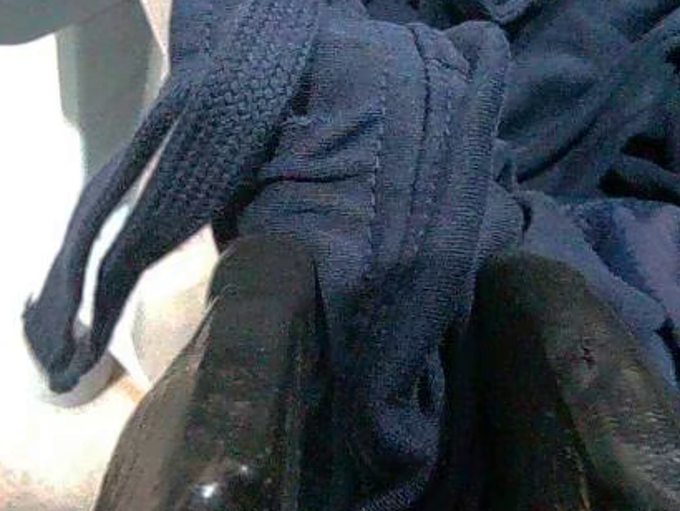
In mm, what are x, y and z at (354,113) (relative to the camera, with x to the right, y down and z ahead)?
(2, -21, 99)

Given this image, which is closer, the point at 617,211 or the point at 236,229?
the point at 236,229

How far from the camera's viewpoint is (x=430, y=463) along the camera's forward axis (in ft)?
0.301

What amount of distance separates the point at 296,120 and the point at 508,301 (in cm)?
4.1

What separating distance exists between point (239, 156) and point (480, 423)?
51mm

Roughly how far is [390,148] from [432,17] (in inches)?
2.39

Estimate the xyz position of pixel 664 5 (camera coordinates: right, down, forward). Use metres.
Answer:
(0.072, -0.056, 0.147)

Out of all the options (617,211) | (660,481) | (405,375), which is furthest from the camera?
(617,211)

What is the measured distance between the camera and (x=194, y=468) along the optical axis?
0.057m

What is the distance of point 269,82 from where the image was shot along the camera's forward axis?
0.098m

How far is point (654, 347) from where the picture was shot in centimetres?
10.3

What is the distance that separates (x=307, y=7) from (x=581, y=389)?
2.83 inches

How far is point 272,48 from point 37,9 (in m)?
0.146

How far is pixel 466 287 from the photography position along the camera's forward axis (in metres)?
0.093

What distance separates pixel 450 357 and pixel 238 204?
39 mm

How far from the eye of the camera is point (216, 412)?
0.061 metres

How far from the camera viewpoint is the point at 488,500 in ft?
0.299

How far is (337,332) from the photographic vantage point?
3.67 inches

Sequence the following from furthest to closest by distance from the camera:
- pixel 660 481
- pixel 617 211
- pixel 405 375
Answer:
pixel 617 211
pixel 405 375
pixel 660 481

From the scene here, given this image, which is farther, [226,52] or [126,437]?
[226,52]

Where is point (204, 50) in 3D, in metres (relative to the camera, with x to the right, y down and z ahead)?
(-0.021, -0.032, 0.103)

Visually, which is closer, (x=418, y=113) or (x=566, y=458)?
(x=566, y=458)

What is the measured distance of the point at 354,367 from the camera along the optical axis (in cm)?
9.3
